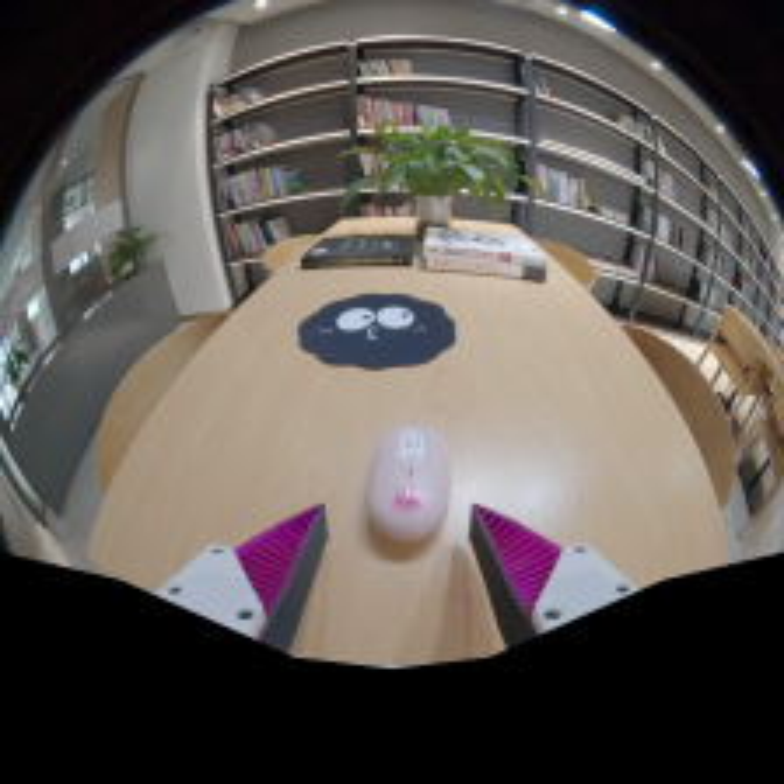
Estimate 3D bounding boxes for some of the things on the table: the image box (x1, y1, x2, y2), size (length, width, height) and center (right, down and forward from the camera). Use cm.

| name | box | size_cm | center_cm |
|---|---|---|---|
| pink computer mouse | [368, 427, 452, 539] | [9.2, 5.6, 3.6] | [1.2, 6.6, 21.9] |

